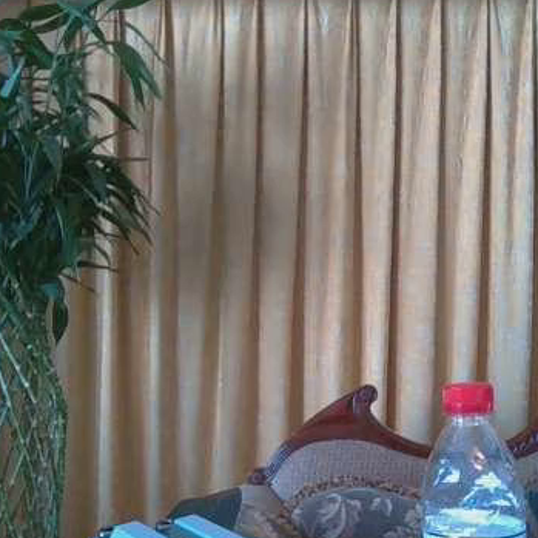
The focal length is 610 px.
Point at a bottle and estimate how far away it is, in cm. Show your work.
Pixel: (472, 472)
Opposite edges: (427, 469), (514, 469)
Apparent size = 514 - 427 = 87 px
True size: about 5.4 cm
Depth = focal length * true size / apparent size = 610 * 5.4 / 87 = 37.9 cm
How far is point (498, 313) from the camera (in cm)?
230.8
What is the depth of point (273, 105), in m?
2.332
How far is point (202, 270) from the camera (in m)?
2.366
